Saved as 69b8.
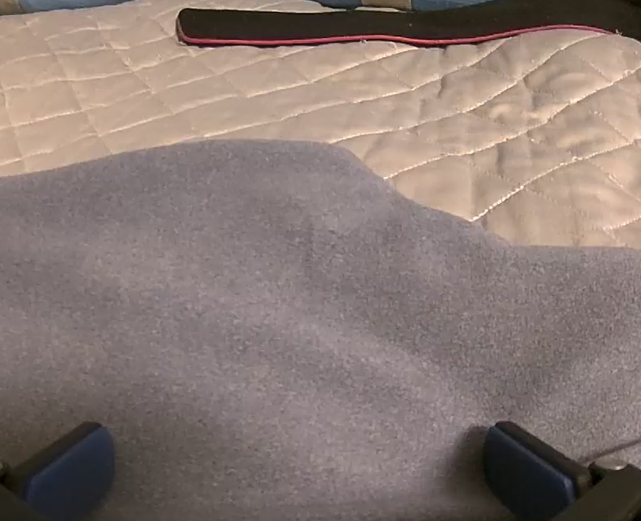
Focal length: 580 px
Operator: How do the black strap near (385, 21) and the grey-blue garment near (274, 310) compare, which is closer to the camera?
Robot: The grey-blue garment.
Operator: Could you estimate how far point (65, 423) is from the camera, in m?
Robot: Around 0.130 meters.
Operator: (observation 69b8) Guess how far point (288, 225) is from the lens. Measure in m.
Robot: Around 0.189 meters.
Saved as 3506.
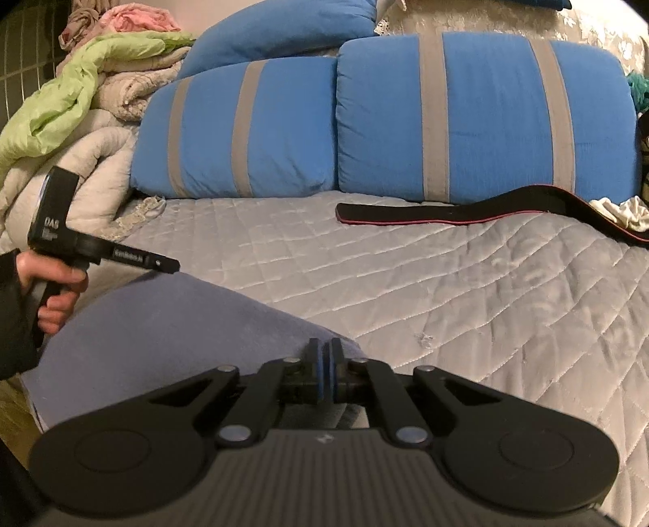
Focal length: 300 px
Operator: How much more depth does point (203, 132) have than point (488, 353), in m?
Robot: Around 0.397 meters.
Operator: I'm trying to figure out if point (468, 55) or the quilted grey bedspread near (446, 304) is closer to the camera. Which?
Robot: The quilted grey bedspread near (446, 304).
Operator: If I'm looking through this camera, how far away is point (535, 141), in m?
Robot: Around 0.342 meters.
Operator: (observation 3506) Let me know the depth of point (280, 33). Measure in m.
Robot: Around 0.546 meters.
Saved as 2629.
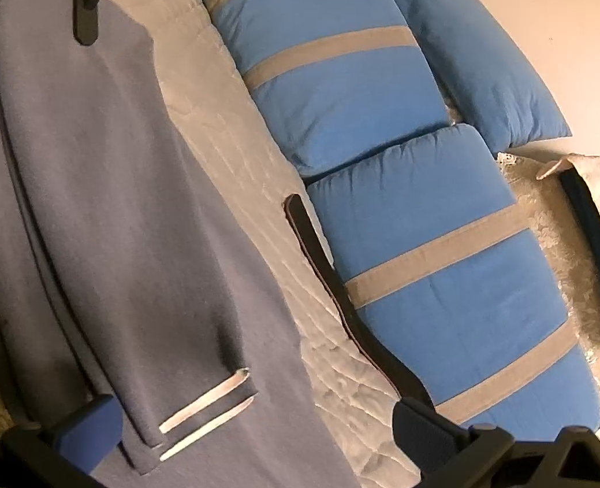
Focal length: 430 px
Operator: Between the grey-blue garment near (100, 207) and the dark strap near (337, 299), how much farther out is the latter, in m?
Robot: Around 0.370 meters.
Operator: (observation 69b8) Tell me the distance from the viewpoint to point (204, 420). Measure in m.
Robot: Around 0.130 meters.
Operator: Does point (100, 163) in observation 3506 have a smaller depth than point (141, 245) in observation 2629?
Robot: No.
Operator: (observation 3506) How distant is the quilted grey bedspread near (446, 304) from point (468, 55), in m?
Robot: Around 0.426 meters.
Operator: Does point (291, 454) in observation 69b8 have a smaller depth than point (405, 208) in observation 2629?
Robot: Yes.
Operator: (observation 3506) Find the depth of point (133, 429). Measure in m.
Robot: Around 0.050 meters.
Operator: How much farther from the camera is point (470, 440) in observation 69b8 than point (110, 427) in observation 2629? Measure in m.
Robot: 0.027 meters.
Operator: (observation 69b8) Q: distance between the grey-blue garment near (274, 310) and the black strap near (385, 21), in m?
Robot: Around 0.309 meters.
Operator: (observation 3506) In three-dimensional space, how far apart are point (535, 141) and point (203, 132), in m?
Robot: Around 0.660 meters.
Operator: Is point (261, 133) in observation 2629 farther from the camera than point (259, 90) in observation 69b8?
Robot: Yes.
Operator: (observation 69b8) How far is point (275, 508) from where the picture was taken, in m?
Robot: Around 0.117 meters.
